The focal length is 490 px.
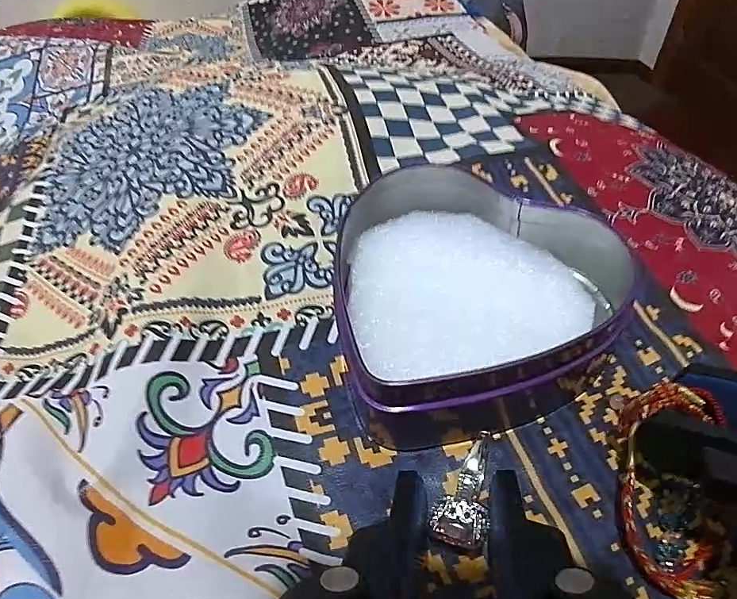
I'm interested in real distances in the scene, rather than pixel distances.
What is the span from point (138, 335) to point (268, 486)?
0.229ft

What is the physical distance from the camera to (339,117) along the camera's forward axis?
244 millimetres

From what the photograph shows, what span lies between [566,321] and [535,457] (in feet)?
0.139

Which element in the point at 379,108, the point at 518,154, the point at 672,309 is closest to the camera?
the point at 672,309

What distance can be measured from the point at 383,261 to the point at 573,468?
0.092m

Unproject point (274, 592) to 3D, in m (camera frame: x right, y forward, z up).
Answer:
(-0.027, 0.104, -0.071)

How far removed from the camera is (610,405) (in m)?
0.140

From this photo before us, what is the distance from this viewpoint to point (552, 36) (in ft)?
5.005

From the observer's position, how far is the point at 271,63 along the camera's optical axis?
11.69 inches

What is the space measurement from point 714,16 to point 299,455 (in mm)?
2052

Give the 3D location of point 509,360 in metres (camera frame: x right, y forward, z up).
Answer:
(0.039, 0.131, -0.017)

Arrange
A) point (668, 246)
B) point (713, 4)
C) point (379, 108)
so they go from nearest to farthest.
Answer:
point (668, 246) → point (379, 108) → point (713, 4)

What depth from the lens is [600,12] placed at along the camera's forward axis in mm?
1482

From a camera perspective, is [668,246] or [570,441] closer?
[570,441]

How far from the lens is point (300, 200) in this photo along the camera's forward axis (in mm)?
209

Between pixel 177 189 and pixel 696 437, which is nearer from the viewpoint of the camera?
pixel 696 437

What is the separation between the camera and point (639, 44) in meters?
1.662

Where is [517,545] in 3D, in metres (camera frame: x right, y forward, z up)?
(0.027, 0.080, -0.046)

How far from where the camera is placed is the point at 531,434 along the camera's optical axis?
0.138 meters

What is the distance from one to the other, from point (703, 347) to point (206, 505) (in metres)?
0.177

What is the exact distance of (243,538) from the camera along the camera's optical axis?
0.117 m

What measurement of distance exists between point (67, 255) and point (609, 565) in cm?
23.3

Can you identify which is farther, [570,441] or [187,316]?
[187,316]
